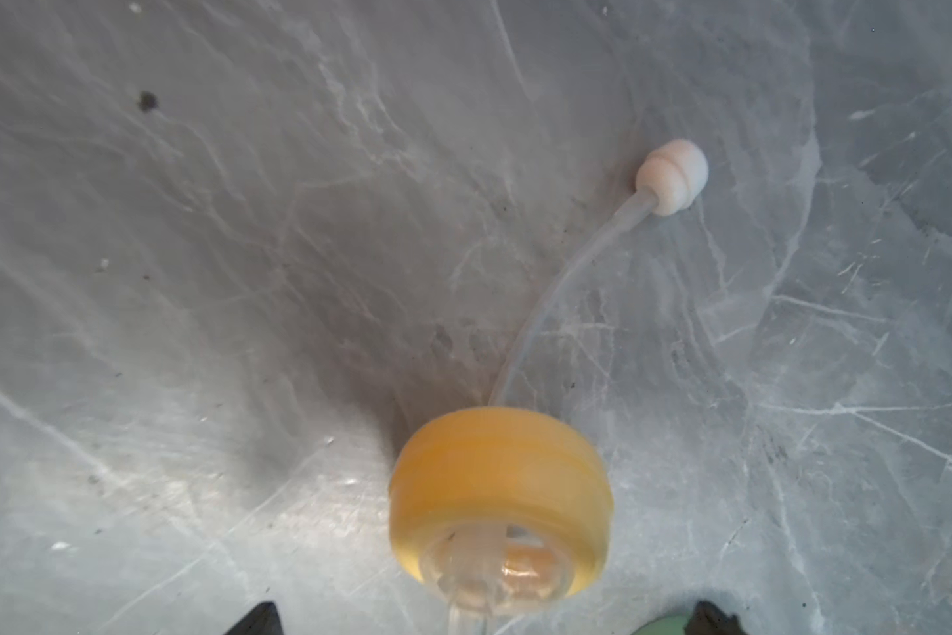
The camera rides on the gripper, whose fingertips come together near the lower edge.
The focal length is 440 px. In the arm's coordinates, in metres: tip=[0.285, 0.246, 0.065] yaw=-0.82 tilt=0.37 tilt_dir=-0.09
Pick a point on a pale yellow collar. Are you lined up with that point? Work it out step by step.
Pale yellow collar: at (498, 482)
Spot straight below the gripper: (442, 505)
Gap right in the image ≈ 0.006 m
Gap up in the image ≈ 0.025 m
Image right, in the arm's axes = (cos(yaw), sin(yaw)) = (cos(-0.82), sin(-0.82)) = (0.682, -0.731)
Image up, in the arm's axes = (-sin(yaw), cos(yaw)) = (0.731, 0.682)
Move = gap right × image right + gap up × image up = 0.006 × (0.682, -0.731) + 0.025 × (0.731, 0.682) = (0.022, 0.013) m
Target = tip + move = (0.285, 0.246) + (0.022, 0.013) = (0.307, 0.259) m
Length of the move = √(0.022² + 0.013²) = 0.026 m
Lined up (within 0.02 m)? 0.026 ≥ 0.02, so no
